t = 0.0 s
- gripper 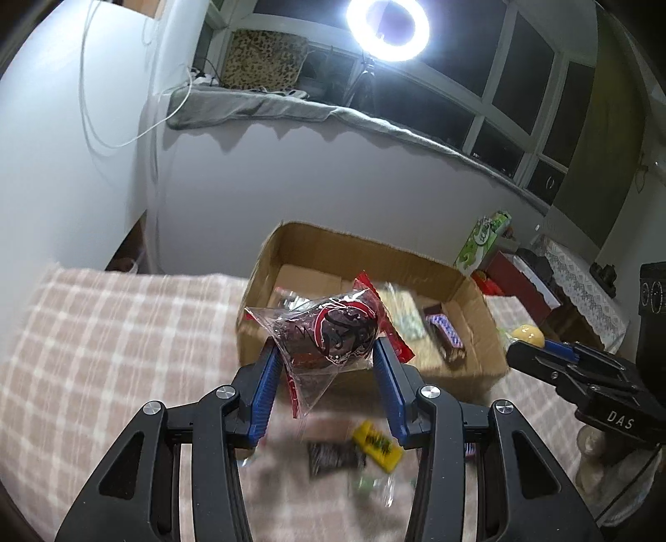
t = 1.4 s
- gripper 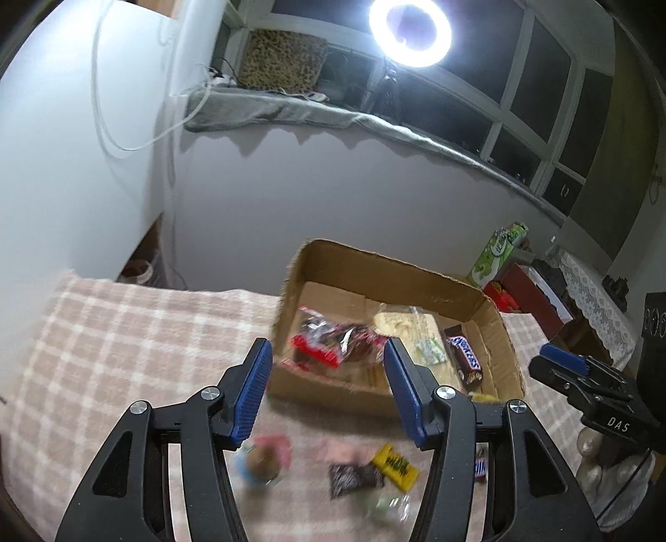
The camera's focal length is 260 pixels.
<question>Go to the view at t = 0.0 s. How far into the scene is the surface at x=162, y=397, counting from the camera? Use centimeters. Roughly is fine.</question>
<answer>16 centimetres</answer>
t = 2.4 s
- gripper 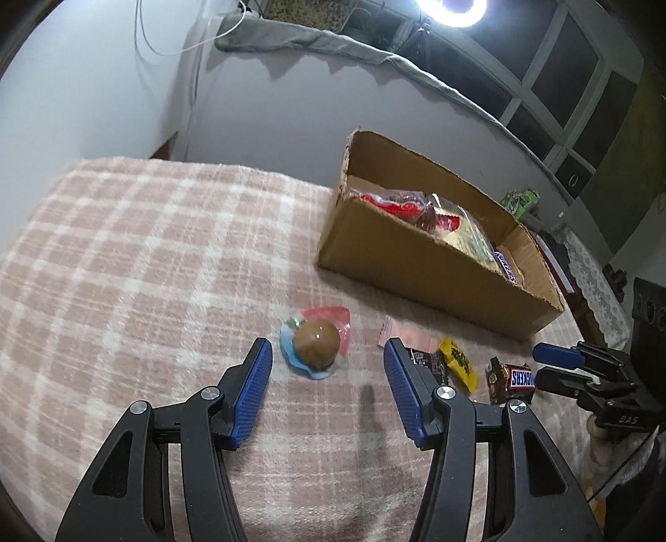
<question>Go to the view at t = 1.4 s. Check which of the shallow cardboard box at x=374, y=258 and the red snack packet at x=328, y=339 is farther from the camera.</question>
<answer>The shallow cardboard box</answer>
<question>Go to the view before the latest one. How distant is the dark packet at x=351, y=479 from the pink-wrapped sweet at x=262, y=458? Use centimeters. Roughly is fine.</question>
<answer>7 centimetres</answer>
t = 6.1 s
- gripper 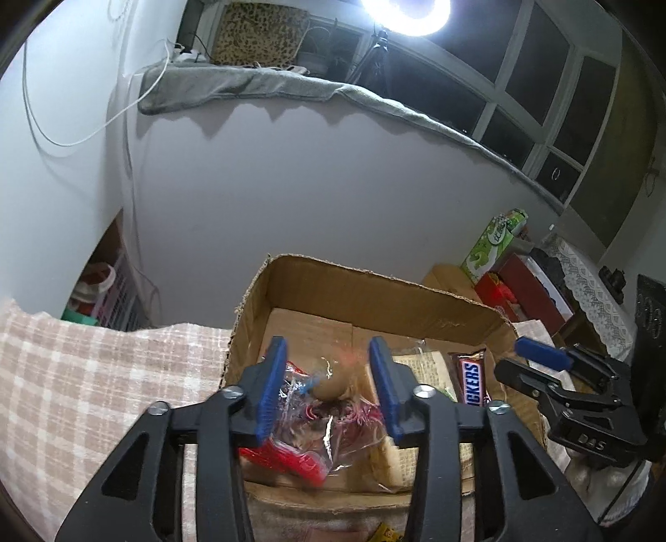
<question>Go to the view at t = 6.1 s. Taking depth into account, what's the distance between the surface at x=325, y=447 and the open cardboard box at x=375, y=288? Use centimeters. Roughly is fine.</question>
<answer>14 centimetres</answer>
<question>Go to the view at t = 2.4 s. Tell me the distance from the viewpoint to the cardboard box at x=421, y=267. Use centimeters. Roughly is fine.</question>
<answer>16 centimetres</answer>
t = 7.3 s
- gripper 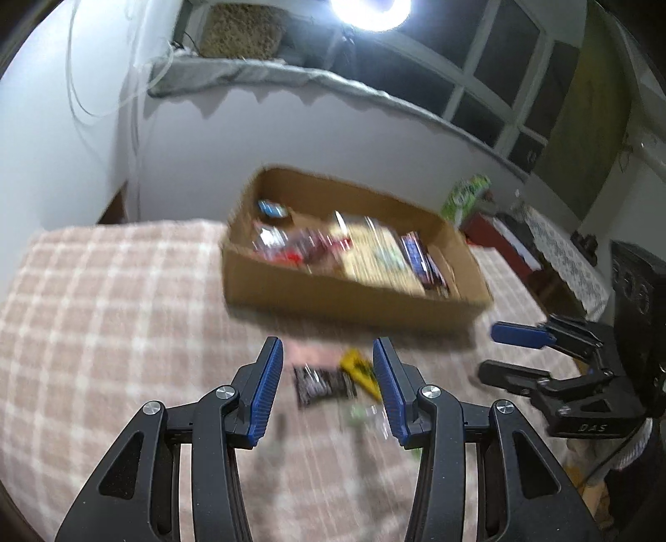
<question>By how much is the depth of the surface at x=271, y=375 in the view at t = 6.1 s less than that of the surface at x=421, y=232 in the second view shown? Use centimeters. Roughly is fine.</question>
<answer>68 centimetres</answer>
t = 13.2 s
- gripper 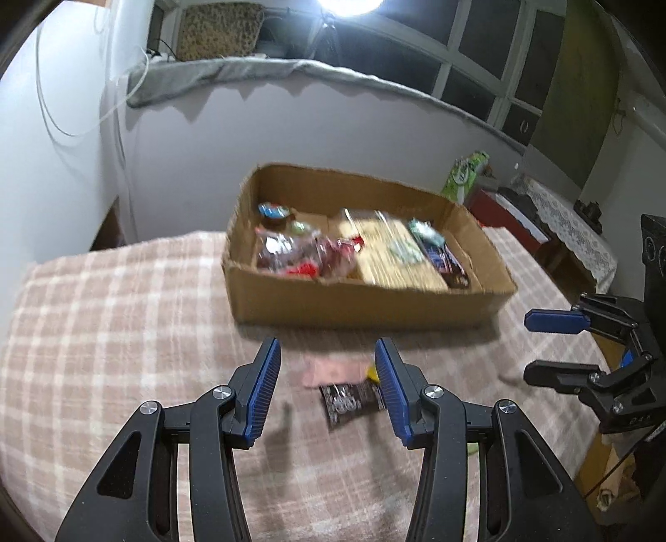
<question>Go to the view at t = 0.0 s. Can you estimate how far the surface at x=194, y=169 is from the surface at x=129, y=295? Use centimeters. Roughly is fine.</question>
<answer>46 centimetres</answer>
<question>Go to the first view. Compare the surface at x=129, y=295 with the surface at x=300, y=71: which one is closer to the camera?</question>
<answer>The surface at x=129, y=295</answer>
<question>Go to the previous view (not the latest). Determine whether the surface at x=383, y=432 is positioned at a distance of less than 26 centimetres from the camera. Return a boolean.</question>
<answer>True</answer>
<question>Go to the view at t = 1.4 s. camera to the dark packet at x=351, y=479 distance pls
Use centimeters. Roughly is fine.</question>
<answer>15 centimetres</answer>
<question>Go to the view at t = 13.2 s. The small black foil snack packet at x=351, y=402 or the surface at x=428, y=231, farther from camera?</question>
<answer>The surface at x=428, y=231</answer>
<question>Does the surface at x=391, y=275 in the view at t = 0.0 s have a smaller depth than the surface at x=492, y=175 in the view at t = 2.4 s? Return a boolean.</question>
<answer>True</answer>
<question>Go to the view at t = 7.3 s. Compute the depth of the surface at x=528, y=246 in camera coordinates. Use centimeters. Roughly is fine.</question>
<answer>89 centimetres</answer>
